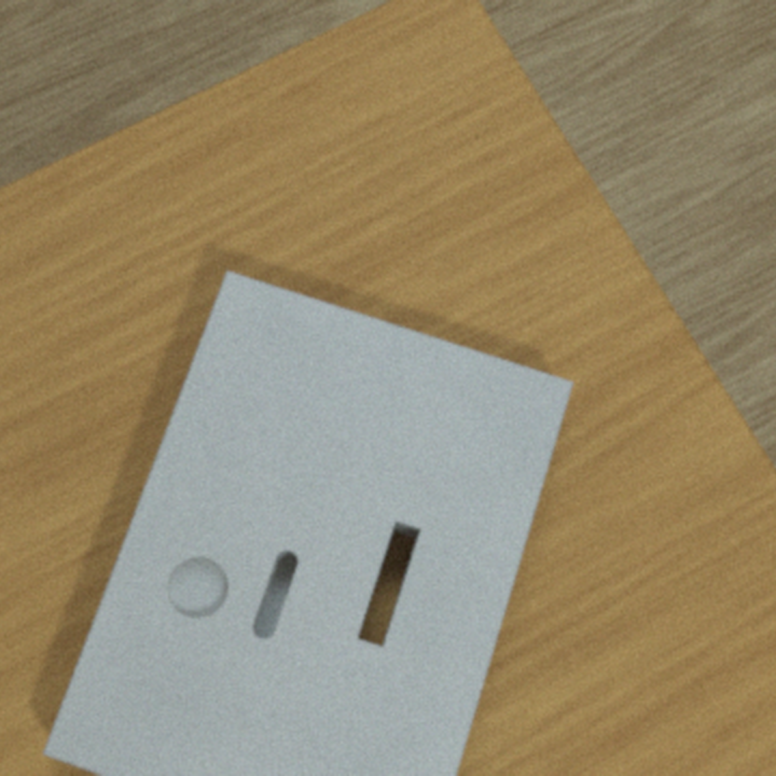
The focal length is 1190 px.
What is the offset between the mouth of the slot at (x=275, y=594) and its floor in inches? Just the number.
0.5

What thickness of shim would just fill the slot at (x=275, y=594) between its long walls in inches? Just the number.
0.3

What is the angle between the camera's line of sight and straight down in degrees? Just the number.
14

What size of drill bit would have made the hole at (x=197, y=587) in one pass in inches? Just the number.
0.7

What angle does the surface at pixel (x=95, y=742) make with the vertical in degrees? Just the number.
90

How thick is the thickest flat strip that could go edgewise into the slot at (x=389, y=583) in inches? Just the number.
0.3

